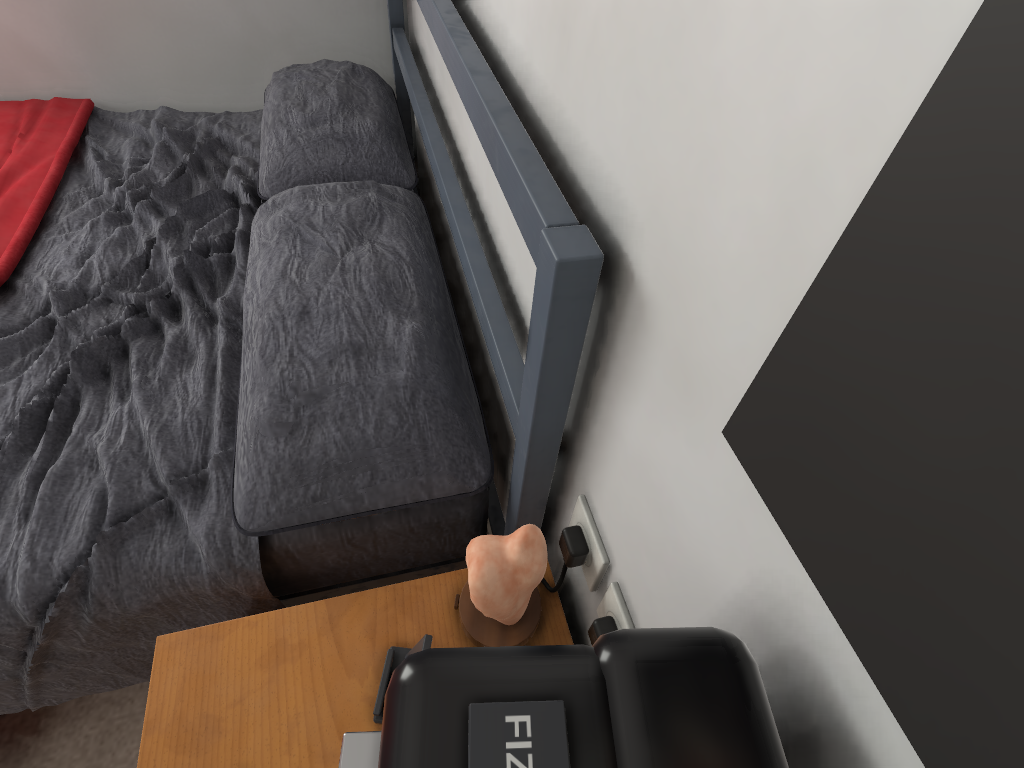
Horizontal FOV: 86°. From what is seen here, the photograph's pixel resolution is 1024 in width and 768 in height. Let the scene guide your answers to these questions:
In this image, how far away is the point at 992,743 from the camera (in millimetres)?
199

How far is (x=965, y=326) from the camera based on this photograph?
18.7 centimetres

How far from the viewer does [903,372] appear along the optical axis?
0.696ft

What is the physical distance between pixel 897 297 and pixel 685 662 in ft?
0.633

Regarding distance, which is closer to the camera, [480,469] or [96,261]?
[480,469]

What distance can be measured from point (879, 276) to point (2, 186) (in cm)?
165.8

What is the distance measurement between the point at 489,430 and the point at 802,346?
99.8 cm

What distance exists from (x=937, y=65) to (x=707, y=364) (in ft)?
0.616

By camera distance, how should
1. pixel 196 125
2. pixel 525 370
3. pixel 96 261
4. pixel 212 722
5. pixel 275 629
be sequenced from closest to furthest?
1. pixel 525 370
2. pixel 212 722
3. pixel 275 629
4. pixel 96 261
5. pixel 196 125

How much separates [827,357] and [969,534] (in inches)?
3.41

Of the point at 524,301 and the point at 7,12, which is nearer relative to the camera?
the point at 524,301

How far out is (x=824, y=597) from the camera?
272 mm

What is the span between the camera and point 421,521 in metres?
0.841

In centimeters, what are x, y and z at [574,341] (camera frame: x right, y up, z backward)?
(5.6, 3.8, -49.0)

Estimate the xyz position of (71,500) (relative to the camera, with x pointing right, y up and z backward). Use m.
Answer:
(-0.621, -0.164, -0.768)

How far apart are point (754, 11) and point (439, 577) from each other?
0.669 m

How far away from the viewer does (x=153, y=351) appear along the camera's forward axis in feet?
3.176

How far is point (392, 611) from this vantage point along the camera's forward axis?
0.691 metres

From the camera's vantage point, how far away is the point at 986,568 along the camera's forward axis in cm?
19.2

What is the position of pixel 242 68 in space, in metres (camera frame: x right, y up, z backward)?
(-0.777, 0.910, -1.571)

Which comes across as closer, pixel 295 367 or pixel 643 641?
pixel 643 641

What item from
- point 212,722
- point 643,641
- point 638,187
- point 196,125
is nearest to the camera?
point 643,641

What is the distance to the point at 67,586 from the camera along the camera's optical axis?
696 millimetres
